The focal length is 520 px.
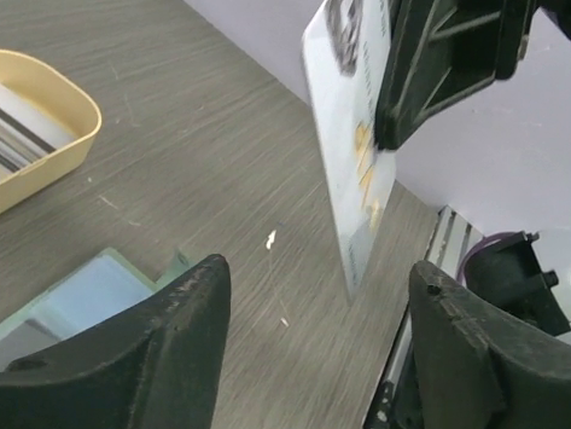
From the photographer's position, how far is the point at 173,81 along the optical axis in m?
0.59

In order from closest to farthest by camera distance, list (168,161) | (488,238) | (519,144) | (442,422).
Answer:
(442,422), (488,238), (168,161), (519,144)

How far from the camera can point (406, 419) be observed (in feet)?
1.38

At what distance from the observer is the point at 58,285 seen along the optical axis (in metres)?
0.35

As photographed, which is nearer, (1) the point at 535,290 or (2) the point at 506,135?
(1) the point at 535,290

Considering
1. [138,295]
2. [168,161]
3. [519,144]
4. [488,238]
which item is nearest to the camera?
[138,295]

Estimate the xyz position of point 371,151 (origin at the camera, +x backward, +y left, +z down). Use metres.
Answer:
(-0.138, -0.023, -0.017)

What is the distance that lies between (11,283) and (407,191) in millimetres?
514

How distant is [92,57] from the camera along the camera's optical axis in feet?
1.77

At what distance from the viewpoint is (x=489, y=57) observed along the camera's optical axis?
0.610 ft

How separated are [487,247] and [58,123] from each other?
1.209ft

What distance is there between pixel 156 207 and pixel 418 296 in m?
0.35

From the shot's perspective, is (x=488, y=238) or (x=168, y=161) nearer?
(x=488, y=238)

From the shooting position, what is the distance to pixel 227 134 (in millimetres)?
576

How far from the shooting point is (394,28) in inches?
5.65

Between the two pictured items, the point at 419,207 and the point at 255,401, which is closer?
the point at 255,401

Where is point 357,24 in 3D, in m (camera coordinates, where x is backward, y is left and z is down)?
(-0.115, -0.016, -0.042)

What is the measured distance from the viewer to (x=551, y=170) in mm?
668

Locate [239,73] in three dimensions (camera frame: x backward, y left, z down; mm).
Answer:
(-684, 58, -184)

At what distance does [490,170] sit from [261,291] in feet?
1.37

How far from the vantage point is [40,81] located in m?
0.43

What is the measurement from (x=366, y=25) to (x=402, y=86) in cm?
2.2

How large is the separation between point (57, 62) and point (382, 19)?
1.478 feet
